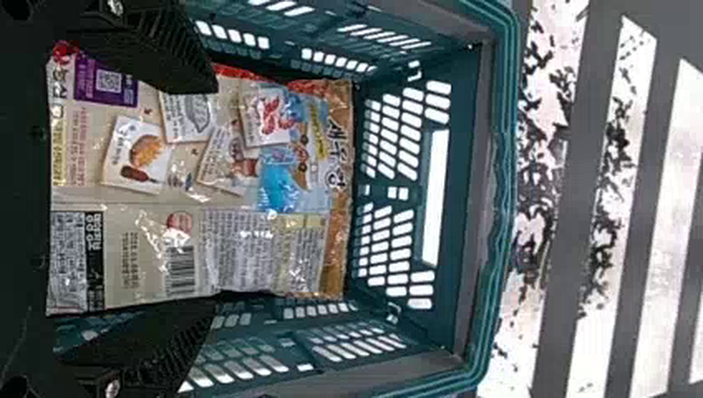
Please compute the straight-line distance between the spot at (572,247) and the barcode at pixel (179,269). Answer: 205 cm.
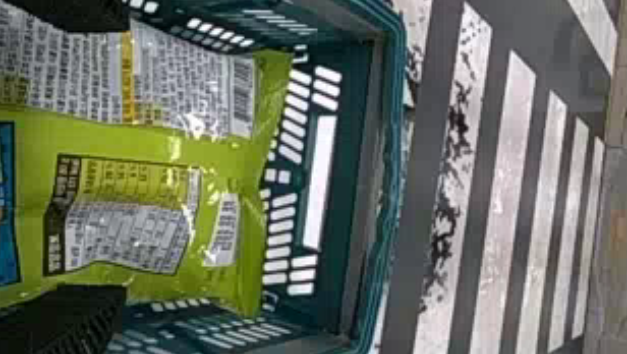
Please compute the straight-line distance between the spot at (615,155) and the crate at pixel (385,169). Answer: 643 cm.
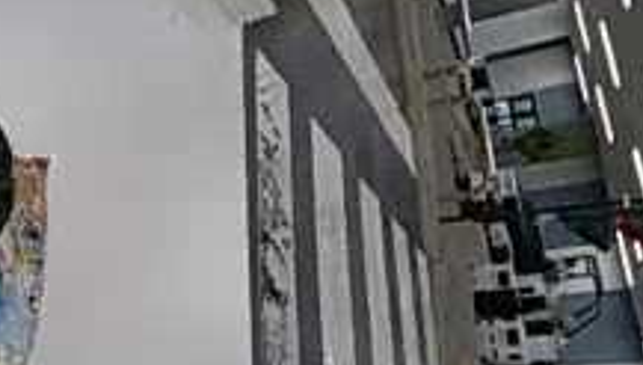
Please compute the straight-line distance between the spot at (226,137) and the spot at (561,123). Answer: 1530 cm.
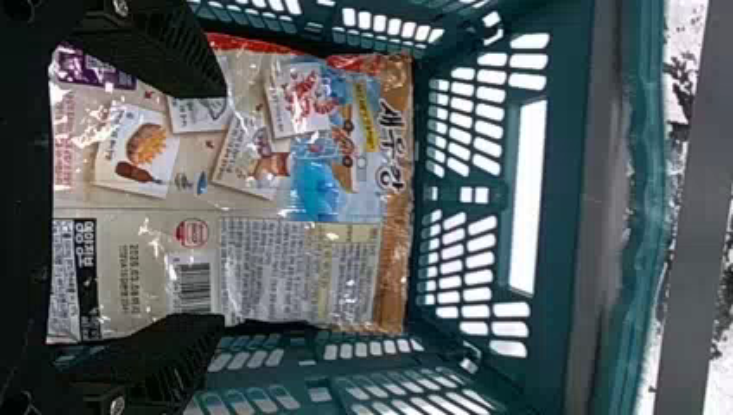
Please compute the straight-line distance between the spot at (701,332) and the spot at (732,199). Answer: 59 cm.
